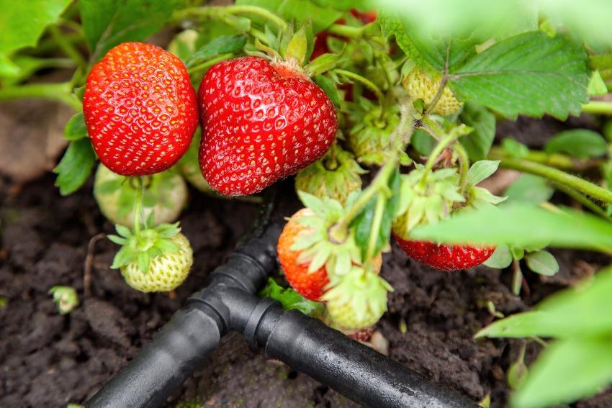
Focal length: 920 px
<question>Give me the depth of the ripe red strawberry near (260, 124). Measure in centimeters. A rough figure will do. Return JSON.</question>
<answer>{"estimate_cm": 28}</answer>
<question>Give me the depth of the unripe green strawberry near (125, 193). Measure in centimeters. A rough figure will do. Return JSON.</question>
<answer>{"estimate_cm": 34}</answer>
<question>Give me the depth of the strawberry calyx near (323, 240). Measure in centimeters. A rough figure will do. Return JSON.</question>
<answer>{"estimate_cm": 25}</answer>
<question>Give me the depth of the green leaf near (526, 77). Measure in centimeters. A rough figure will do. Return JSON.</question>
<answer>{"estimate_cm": 28}</answer>
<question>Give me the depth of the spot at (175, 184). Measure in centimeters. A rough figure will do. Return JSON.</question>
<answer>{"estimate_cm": 35}</answer>
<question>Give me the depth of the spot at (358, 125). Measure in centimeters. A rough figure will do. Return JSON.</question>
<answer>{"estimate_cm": 31}</answer>
